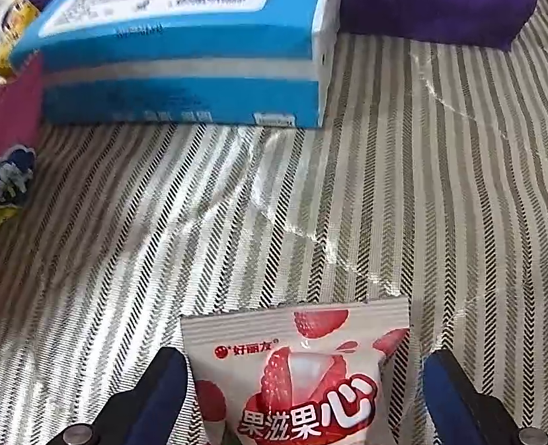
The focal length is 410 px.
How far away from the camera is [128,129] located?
196 mm

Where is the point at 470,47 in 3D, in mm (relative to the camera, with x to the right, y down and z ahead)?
(114, -107, 206)

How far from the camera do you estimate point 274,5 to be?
137 mm

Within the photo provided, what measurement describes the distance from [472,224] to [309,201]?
0.065 metres

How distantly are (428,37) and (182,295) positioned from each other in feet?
0.626

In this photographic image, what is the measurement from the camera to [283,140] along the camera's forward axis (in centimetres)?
17.7

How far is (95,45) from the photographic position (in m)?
0.152

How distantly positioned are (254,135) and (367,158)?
51mm

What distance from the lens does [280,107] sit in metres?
0.168

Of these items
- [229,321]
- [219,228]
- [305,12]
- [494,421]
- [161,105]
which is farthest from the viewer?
[161,105]

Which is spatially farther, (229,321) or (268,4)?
(268,4)

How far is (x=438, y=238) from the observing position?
5.64 inches

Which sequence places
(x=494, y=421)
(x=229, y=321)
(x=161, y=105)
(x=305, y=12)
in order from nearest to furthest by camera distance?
1. (x=494, y=421)
2. (x=229, y=321)
3. (x=305, y=12)
4. (x=161, y=105)

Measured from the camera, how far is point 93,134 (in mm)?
197

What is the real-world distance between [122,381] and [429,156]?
5.96 inches

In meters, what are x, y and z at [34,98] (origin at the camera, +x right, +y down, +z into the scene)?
(-0.116, -0.061, 0.165)

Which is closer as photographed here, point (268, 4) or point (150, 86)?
point (268, 4)

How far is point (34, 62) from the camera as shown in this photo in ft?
0.517

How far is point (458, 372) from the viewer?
91 millimetres

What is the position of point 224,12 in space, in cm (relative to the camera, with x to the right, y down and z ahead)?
(-2.0, -8.0, 13.9)

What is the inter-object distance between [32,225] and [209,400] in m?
0.128

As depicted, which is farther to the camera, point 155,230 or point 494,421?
point 155,230

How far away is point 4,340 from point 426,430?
0.168 metres
